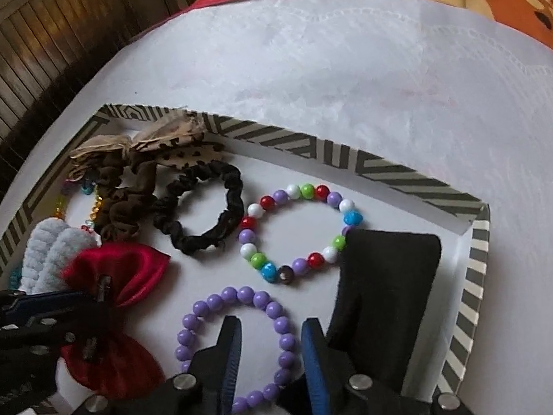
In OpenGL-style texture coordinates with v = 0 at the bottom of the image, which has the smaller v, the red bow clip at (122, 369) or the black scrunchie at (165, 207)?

The red bow clip.

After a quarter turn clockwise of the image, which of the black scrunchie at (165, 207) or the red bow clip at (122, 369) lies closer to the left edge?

The red bow clip.

